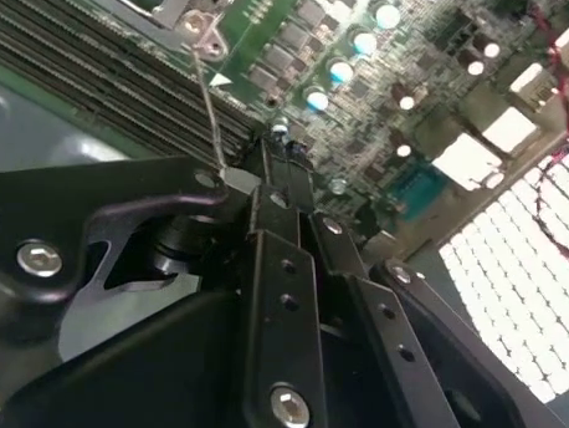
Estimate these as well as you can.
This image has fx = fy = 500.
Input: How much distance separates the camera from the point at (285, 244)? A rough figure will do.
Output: Around 10 cm
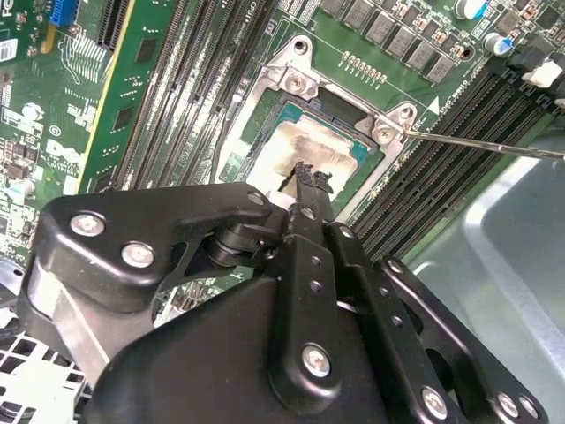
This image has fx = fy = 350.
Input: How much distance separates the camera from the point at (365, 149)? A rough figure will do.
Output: Around 16 cm
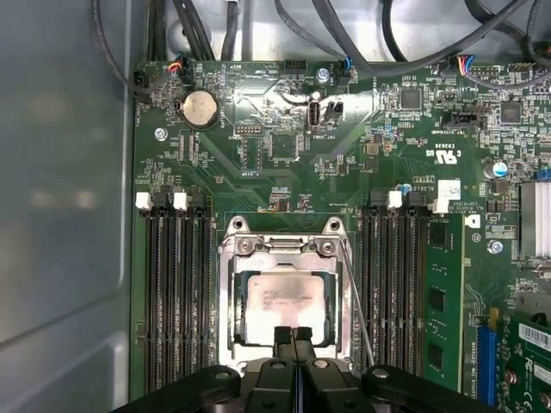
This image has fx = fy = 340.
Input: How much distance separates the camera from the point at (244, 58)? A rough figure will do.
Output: Around 22 cm
